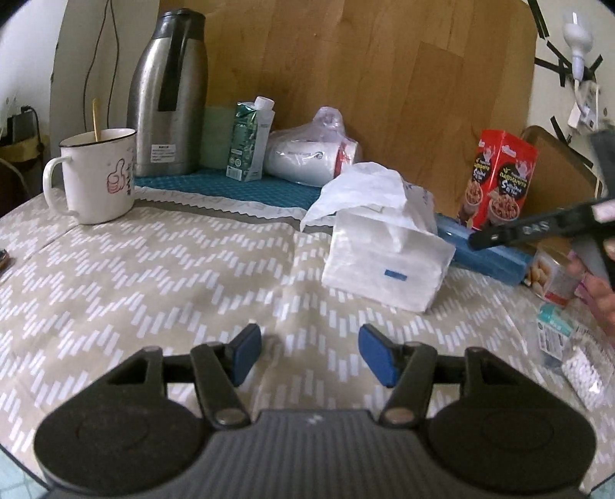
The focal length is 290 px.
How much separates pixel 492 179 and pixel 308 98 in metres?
0.34

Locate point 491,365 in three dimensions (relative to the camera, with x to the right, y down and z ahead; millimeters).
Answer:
(59, 34, 78)

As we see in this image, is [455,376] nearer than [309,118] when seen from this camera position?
Yes

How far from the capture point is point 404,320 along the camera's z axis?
0.671 ft

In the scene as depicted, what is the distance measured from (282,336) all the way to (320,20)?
1.658 ft

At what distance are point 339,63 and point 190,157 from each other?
0.980 feet

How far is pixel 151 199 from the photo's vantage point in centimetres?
29.1

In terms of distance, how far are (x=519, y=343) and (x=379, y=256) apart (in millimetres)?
157

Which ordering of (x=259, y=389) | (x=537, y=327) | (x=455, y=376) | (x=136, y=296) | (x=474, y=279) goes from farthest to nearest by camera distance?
(x=474, y=279), (x=537, y=327), (x=136, y=296), (x=259, y=389), (x=455, y=376)

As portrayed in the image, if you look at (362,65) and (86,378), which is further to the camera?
(362,65)

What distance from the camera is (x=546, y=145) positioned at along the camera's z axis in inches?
16.95

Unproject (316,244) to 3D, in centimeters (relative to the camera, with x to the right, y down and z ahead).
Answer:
(0.2, -1.8, 26.7)

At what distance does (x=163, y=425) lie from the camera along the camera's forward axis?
0.165ft

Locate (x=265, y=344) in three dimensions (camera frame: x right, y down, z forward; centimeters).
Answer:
(-2.9, 4.7, 16.0)

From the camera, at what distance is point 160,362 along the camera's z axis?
3.05 inches

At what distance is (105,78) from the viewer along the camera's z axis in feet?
1.26

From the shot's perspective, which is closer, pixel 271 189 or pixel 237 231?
pixel 237 231

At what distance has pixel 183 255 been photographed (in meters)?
0.21

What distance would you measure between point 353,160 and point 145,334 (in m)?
0.36

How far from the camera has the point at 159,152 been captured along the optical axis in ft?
1.11

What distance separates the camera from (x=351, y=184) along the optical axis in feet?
0.75

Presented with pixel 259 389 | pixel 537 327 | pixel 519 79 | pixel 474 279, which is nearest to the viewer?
pixel 259 389

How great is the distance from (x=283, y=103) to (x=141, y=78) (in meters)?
0.25
